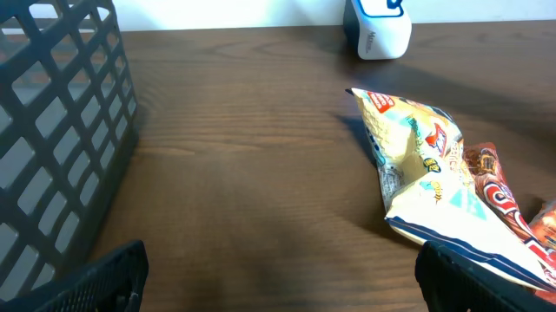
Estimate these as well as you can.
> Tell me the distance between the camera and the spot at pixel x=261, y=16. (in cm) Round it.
Around 55 centimetres.
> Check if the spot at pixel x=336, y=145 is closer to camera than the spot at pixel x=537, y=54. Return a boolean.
True
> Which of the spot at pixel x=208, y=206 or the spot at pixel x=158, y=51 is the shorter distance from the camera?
The spot at pixel x=208, y=206.
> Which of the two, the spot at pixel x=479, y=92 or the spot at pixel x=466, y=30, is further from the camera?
The spot at pixel x=466, y=30.
